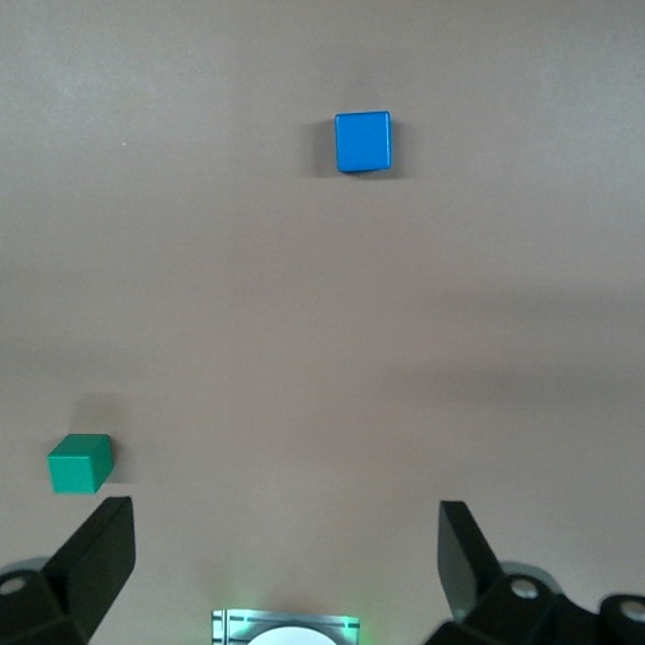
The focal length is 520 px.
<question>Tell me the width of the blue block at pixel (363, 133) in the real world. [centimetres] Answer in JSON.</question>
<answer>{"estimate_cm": 4.8}</answer>
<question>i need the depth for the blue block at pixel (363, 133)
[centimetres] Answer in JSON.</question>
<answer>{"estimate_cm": 46.6}</answer>
